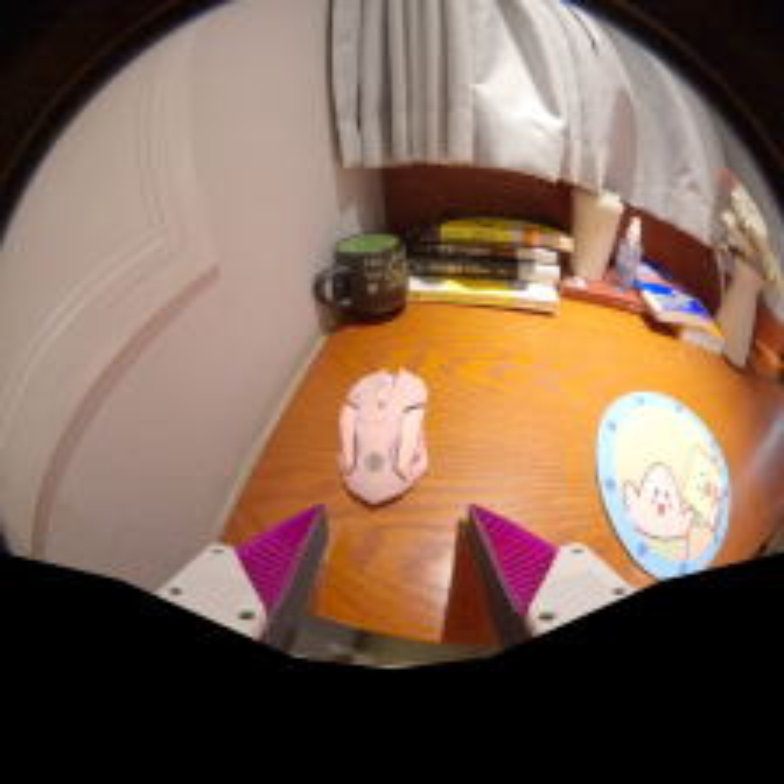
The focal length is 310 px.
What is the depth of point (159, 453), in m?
0.150
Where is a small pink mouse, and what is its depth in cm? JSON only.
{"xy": [383, 442], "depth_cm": 21.3}
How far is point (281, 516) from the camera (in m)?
0.214
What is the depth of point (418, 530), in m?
0.201
